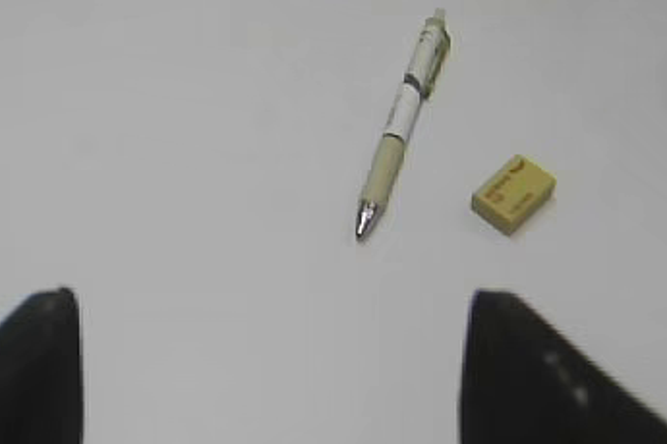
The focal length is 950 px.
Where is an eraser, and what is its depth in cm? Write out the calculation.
Pixel: (515, 192)
Edge pixels: (488, 219), (538, 168)
Apparent size = √((538 - 488)² + (219 - 168)²) = 71 px
Physical size ≈ 3.1 cm
Distance = focal length × physical size / apparent size = 950 × 3.1 / 71 = 41.5 cm
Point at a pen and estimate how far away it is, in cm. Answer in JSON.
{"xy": [430, 53], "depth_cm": 45.7}
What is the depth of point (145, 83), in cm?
46.1
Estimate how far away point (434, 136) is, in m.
0.430
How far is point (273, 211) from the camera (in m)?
0.406
